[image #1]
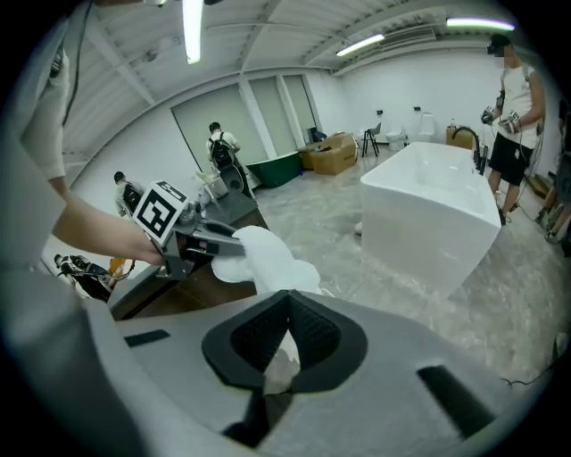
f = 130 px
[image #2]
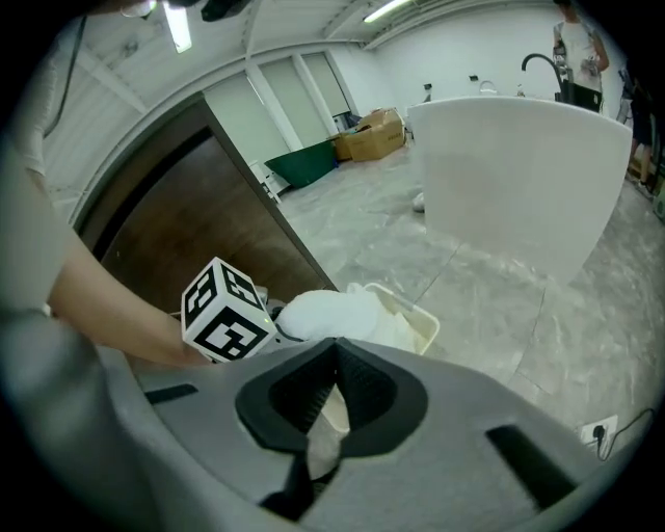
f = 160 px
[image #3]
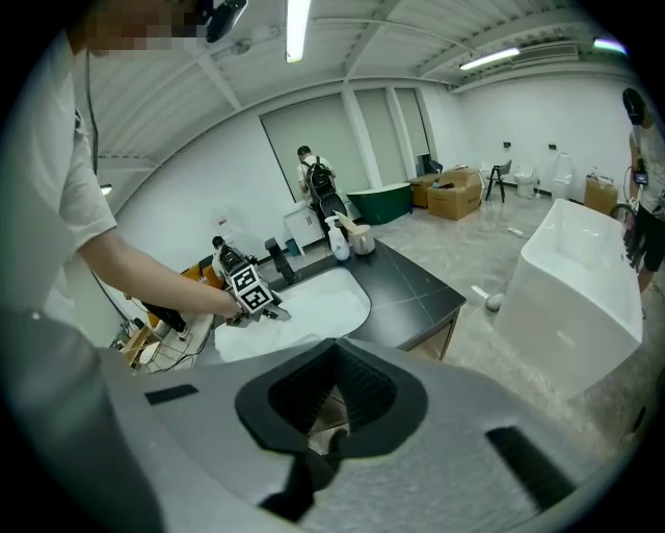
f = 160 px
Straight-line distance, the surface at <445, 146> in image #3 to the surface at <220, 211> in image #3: 16.5 feet.
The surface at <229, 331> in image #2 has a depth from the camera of 0.4 feet.
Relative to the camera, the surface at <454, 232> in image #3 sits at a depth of 5.7 feet.
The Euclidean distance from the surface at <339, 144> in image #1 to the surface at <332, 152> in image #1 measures 1.0 feet.
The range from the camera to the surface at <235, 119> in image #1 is 8.3 feet.
